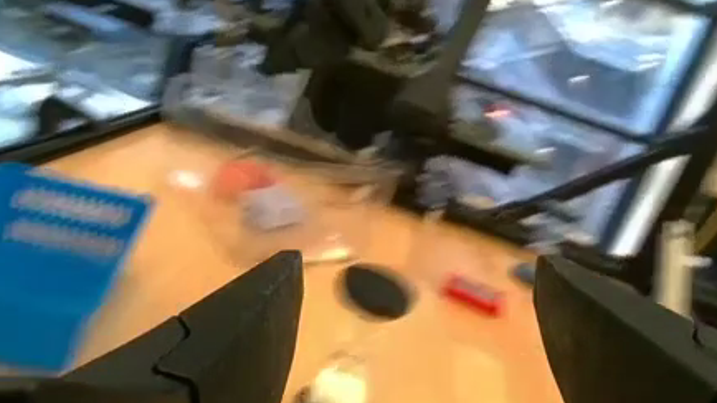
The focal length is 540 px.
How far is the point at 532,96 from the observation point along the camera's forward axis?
329.6 centimetres

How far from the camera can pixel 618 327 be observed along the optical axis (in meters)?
0.08

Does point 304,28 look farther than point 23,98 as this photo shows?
No

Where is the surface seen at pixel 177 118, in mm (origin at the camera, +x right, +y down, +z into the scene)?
(-265, -122, 782)

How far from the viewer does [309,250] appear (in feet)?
1.81

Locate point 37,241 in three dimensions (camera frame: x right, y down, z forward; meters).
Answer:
(-0.242, 0.030, 0.406)

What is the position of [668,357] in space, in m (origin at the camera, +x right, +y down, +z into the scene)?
(0.038, 0.019, 0.066)

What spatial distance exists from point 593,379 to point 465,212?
2.281ft

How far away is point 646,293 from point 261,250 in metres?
0.55

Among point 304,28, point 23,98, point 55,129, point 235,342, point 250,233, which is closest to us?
point 235,342

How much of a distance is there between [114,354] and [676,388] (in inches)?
2.68

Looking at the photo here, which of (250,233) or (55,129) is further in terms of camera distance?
(55,129)

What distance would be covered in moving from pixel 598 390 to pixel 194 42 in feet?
7.51

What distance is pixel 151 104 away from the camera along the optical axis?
2.499 ft

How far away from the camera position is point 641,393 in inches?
2.81

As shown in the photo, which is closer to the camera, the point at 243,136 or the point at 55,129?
the point at 55,129

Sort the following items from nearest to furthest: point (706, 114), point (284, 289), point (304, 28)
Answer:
point (284, 289), point (304, 28), point (706, 114)

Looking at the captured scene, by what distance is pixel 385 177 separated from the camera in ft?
2.55

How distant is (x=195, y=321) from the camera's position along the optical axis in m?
0.07

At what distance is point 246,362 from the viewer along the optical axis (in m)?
0.07

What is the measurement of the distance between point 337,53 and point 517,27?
299.5cm

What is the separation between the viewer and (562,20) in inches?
121.72

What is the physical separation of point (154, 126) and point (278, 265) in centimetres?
71.6
